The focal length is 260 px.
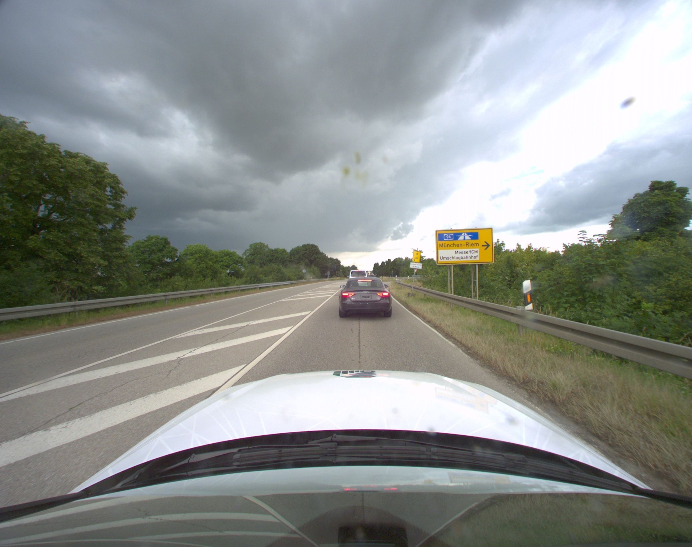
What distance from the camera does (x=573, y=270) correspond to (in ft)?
20.2

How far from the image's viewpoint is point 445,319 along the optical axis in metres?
7.36

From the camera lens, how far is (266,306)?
1236 cm

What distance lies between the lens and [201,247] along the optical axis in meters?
54.1

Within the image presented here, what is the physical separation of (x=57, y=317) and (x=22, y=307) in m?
1.25

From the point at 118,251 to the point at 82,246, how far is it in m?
1.52

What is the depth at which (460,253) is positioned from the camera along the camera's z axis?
10.9m

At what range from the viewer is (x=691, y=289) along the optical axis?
1032cm

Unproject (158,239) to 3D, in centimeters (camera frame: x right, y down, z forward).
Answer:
(-3245, -546, 4381)

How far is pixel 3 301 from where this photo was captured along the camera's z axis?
27.4 feet

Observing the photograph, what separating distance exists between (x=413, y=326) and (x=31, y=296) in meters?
13.0

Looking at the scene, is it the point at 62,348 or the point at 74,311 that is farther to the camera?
the point at 74,311

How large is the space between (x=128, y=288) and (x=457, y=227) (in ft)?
65.3

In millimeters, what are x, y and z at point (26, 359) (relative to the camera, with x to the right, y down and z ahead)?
(-6045, 1610, 4820)

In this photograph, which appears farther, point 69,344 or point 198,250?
point 198,250

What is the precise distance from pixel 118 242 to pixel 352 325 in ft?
46.8

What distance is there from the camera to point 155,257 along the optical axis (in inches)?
1579

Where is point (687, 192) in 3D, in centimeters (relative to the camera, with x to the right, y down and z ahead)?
(2072, -482, 1594)

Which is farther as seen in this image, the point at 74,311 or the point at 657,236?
the point at 657,236

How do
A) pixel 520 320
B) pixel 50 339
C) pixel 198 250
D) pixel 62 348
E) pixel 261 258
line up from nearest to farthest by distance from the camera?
pixel 520 320, pixel 62 348, pixel 50 339, pixel 198 250, pixel 261 258

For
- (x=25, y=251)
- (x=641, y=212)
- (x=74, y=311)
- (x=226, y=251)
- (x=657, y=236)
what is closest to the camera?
(x=74, y=311)

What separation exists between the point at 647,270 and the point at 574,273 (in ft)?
34.7

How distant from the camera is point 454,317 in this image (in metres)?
7.57
